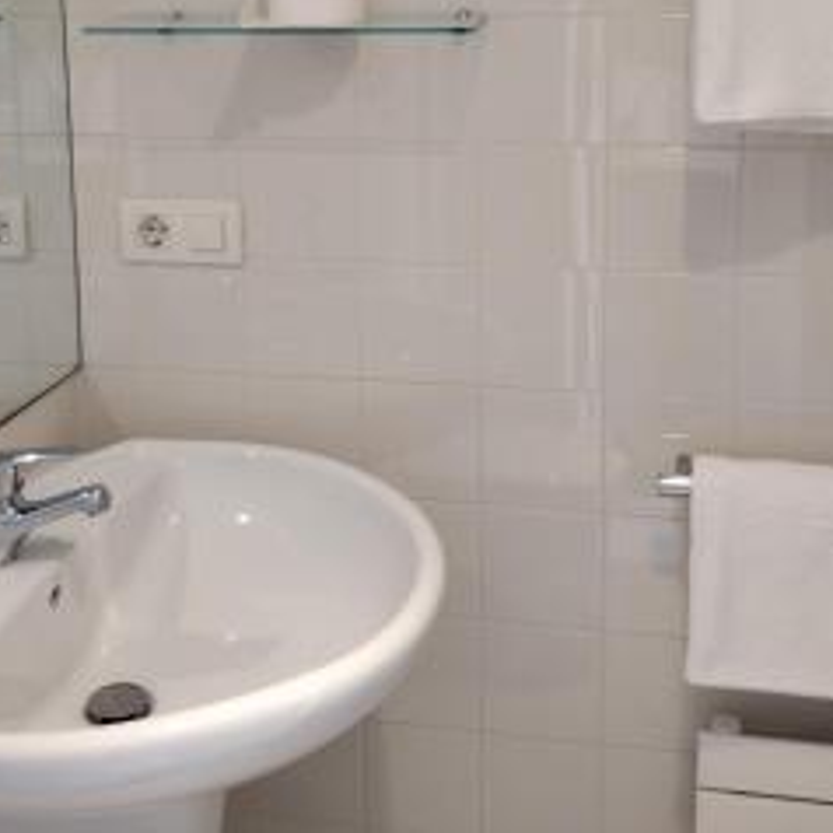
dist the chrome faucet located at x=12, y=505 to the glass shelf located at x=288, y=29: 0.6 m
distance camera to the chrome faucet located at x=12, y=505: 2.0 m
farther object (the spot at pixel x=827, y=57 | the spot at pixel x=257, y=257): the spot at pixel x=257, y=257
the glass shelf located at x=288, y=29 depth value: 2.1 m
